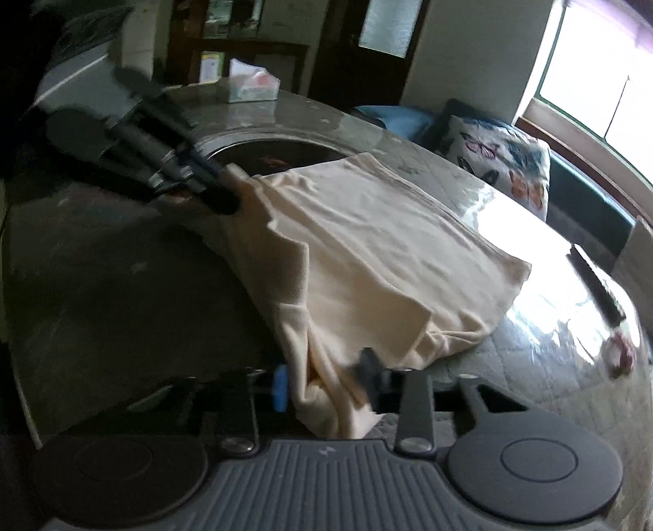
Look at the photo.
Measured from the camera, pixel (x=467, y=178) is 497 mm away.
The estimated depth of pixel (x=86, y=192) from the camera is 260 mm.
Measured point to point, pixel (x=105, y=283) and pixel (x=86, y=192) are 168 mm apart.
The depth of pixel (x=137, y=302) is 186 mm.
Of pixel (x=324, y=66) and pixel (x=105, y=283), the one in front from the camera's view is pixel (x=105, y=283).
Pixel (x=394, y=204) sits 344 mm from the camera.
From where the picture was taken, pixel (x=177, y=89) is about 626 mm away.
